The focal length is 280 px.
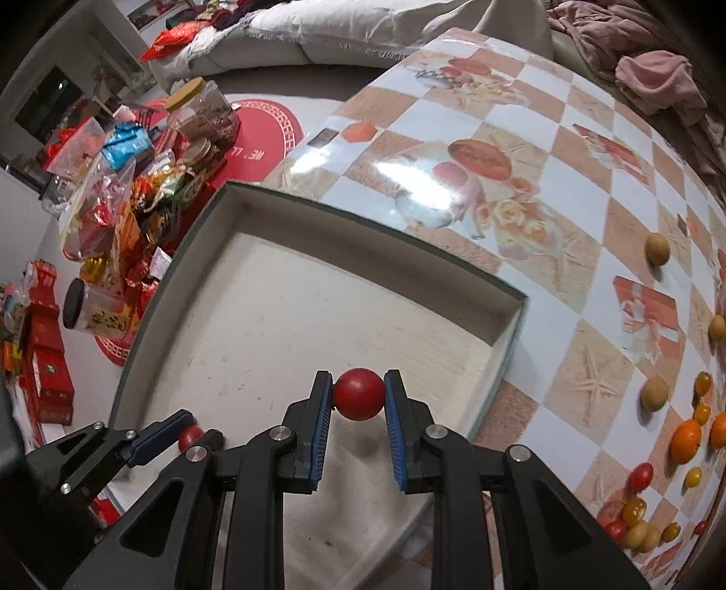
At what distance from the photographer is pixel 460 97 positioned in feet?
0.658

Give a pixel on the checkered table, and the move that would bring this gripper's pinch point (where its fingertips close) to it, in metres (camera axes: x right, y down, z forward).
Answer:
(568, 237), offset (0.149, -0.088, 0.022)

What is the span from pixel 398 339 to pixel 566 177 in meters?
0.193

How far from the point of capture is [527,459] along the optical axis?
6.1 cm

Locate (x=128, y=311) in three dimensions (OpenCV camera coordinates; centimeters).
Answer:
(-47.5, 0.4, 44.0)

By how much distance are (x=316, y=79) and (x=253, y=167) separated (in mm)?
1070

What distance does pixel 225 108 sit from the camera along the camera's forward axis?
0.487 metres

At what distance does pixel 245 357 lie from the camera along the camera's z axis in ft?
0.554

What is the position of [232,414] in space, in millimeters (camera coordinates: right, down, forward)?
(-80, 68, 160)

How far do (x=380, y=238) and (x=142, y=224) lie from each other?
51.7 cm

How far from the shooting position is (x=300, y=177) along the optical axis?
0.204 metres

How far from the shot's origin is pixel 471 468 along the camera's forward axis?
61 mm

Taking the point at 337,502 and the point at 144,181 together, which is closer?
the point at 337,502

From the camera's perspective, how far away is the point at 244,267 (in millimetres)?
188

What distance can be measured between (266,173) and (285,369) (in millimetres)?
452

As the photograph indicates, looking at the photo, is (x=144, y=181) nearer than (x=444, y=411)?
No

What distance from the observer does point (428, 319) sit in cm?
15.6

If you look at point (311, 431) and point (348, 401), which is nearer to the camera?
point (311, 431)
